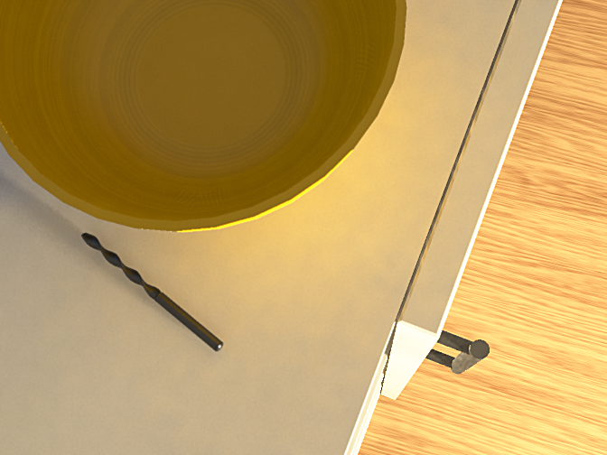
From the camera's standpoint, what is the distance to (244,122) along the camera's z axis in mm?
311

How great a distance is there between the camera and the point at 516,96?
0.310m

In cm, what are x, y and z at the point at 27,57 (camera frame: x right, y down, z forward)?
(-9.0, -5.6, 29.5)

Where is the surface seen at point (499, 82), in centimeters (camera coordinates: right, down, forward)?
(6.7, -4.9, 31.2)

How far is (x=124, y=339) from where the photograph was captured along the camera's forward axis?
0.302 m

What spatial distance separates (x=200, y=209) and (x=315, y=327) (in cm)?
5.4

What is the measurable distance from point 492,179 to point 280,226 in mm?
72

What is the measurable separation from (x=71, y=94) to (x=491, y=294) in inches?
24.76

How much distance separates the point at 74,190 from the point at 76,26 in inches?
2.80

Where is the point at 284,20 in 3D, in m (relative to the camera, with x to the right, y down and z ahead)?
(-0.007, -0.072, 0.317)

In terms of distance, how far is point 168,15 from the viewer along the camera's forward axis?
322 mm

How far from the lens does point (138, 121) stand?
31.4 cm

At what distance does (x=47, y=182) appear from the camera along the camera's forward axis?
26.2cm

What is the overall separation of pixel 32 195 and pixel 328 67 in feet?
0.367

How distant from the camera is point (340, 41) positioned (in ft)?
0.996

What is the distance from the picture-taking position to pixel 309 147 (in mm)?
295

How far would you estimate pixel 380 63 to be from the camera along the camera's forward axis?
0.277 meters

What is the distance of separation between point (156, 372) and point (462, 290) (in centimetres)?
60.8
